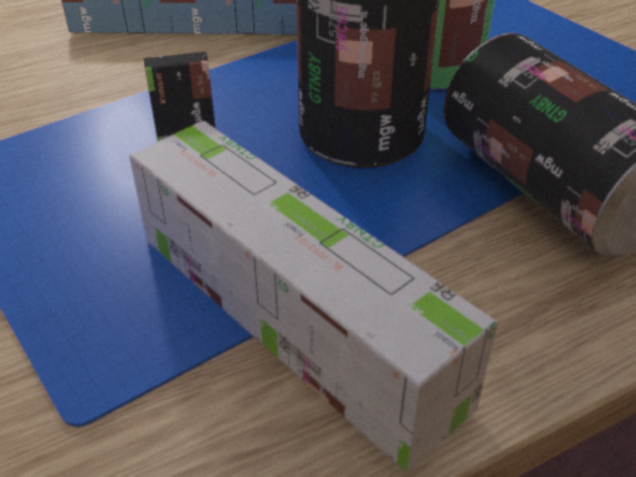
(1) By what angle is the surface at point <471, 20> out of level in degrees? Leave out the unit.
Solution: 90
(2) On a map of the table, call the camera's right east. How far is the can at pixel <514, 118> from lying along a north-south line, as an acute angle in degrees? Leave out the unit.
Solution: 29
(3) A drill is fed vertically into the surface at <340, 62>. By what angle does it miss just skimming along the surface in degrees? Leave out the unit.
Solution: 0
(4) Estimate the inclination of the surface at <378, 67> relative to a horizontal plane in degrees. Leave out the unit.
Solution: 90
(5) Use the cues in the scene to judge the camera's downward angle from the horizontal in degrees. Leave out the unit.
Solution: 42
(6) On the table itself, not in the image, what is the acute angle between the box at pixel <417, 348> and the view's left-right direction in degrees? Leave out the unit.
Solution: 47
